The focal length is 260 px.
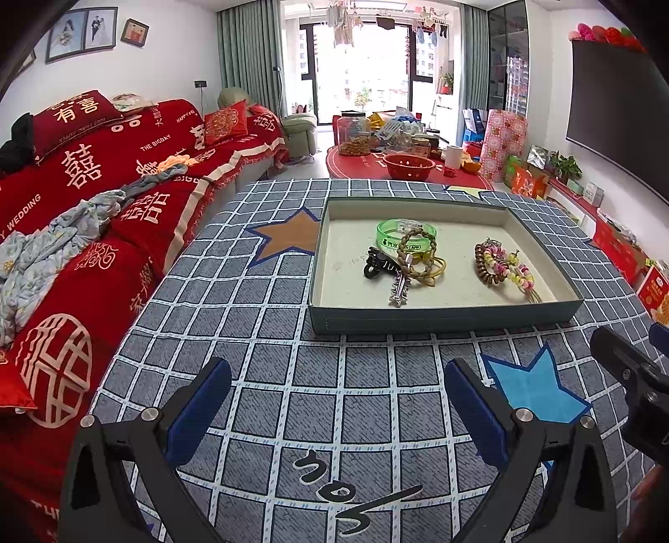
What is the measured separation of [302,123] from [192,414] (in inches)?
102.45

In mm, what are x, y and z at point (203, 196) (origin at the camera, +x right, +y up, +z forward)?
(-598, 401, 996)

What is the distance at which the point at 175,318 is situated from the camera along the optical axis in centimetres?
23.8

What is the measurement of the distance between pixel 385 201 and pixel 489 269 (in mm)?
171

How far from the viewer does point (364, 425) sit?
15.9 centimetres

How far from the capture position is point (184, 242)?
0.888 m

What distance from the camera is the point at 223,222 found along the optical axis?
0.385 meters

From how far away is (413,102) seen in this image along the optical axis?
3.659 meters

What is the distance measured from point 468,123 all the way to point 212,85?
10.257ft

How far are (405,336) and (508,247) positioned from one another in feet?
0.761

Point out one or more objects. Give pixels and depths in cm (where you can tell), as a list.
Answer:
- braided cord bracelet (412, 254)
- silver clip (399, 287): 24.5 cm
- yellow band (436, 266)
- green bangle (391, 233)

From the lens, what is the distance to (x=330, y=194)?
45.4 centimetres

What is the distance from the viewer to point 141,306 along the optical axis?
0.657m

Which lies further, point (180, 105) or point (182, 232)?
point (180, 105)

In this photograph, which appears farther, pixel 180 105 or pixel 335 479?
pixel 180 105

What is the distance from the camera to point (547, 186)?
62.12 inches

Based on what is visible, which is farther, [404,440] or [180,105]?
[180,105]

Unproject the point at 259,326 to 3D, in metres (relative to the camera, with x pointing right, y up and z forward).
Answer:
(-0.072, -0.037, 0.228)
